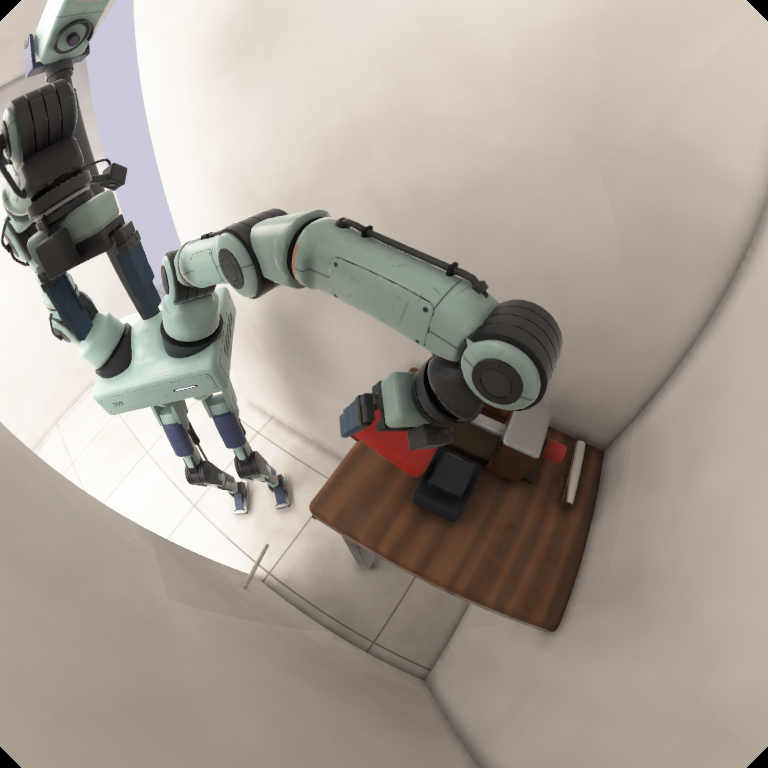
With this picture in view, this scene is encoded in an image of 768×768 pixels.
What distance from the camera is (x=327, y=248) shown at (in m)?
0.240

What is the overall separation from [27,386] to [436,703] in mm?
2824

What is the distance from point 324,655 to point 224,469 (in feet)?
3.469

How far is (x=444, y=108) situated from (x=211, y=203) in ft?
2.285

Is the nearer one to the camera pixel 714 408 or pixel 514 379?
pixel 514 379

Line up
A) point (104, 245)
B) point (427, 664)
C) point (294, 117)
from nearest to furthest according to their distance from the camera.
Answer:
point (104, 245), point (294, 117), point (427, 664)

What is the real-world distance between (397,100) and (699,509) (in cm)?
66.5

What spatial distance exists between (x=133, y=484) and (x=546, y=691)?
1883mm

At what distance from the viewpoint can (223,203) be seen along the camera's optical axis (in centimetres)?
68.2

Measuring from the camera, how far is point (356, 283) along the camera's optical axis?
24.0cm

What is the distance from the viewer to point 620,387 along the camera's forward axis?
0.468m

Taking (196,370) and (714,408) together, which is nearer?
(714,408)

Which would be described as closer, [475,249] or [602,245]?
[602,245]

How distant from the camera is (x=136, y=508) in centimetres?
119.7

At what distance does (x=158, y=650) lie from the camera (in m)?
0.183

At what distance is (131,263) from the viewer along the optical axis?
0.209 m

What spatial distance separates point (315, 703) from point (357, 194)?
0.830 meters

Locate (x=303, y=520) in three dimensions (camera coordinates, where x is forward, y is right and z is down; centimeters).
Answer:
(124.2, -34.3, 58.1)

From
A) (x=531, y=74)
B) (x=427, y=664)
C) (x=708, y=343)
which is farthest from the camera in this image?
(x=427, y=664)

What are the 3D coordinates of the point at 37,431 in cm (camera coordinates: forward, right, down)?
(132.5, -257.1, 35.2)

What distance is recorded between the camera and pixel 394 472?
573 millimetres

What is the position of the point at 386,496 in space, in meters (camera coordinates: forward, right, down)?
(0.542, 0.004, 0.200)

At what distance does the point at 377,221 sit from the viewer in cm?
52.2
